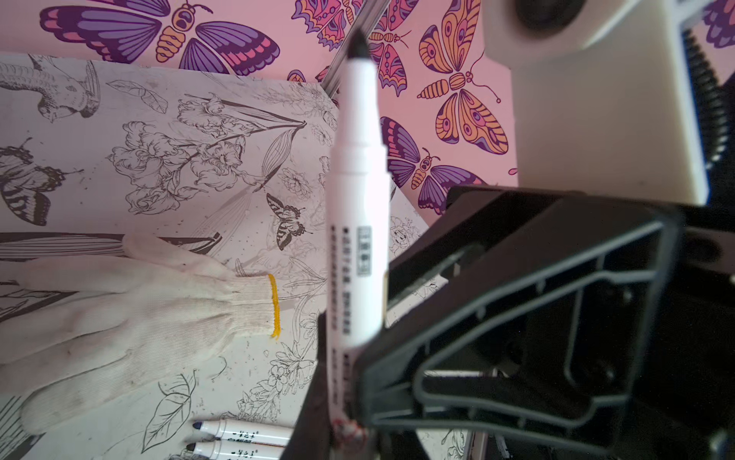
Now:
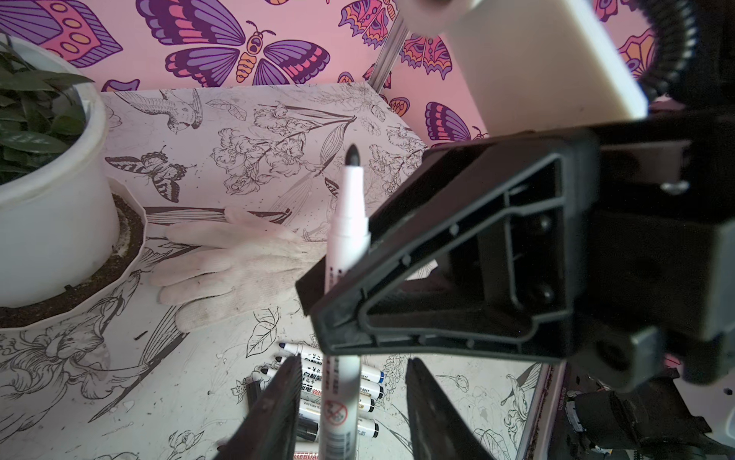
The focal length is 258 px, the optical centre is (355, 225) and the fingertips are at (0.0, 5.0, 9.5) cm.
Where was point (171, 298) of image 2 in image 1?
[15, 383]
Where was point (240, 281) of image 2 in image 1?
[141, 340]
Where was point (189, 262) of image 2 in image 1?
[55, 319]
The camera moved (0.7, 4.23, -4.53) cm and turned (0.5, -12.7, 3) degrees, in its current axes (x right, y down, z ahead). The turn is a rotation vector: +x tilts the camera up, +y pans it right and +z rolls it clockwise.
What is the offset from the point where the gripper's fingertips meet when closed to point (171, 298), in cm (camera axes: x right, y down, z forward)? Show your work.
In image 1: (15, 383)
Lens distortion: small
Corrected for the turn = (15, 383) rotated by (-0.5, 12.7, -3) degrees = (143, 366)
Disparity in y = 366 - 298 = 68 px
Pixels from centre = 366 - 225 = 141 px
Depth = (focal length × move down - pixels from centre × move ahead) / disparity = (258 × 4.23 - 141 × (-4.53)) / 68 = (1091.34 - (-638.73)) / 68 = 1730.07 / 68 = 25.4 cm
Right of the camera ≈ -18.1 cm
Down from the camera ≈ 6.8 cm
From the fingertips = (right, down, depth) - fingertips = (-18.1, 6.8, 25.4) - (0.0, 5.0, 9.5) = (-18.1, 1.8, 15.9) cm
Between the fingers? no
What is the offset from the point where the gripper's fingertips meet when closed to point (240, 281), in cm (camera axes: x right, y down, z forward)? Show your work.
In image 1: (141, 340)
Lens distortion: small
Corrected for the turn = (141, 340) rotated by (-0.5, 12.7, -3) degrees = (228, 335)
Disparity in y = 335 - 281 = 54 px
Pixels from centre = 335 - 225 = 110 px
Depth = (focal length × move down - pixels from centre × move ahead) / disparity = (258 × 4.23 - 110 × (-4.53)) / 54 = (1091.34 - (-498.3)) / 54 = 1589.64 / 54 = 29.4 cm
Right of the camera ≈ -13.0 cm
Down from the camera ≈ 6.0 cm
From the fingertips = (right, down, depth) - fingertips = (-13.0, 6.0, 29.4) - (0.0, 5.0, 9.5) = (-13.0, 1.0, 19.9) cm
Between the fingers? no
